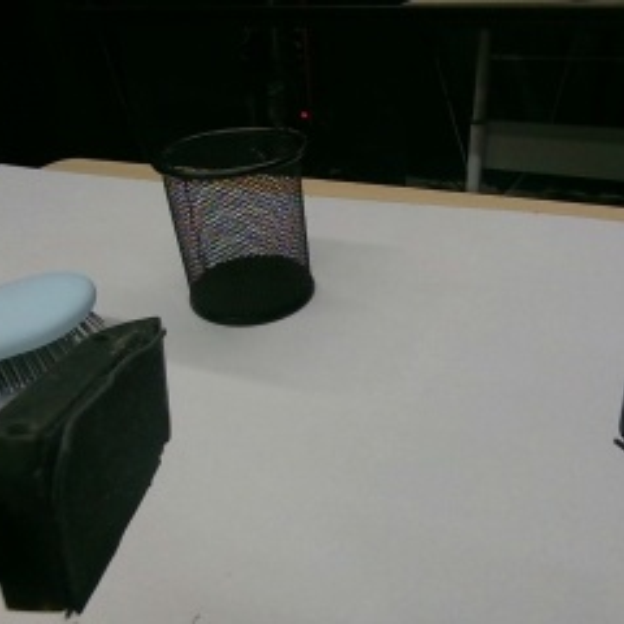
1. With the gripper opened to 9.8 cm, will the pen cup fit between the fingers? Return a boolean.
True
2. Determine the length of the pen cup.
End to end, the pen cup spans about 12.1 cm.
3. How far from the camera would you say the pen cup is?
Relative to the camera, the pen cup sits at a depth of 29.2 cm.
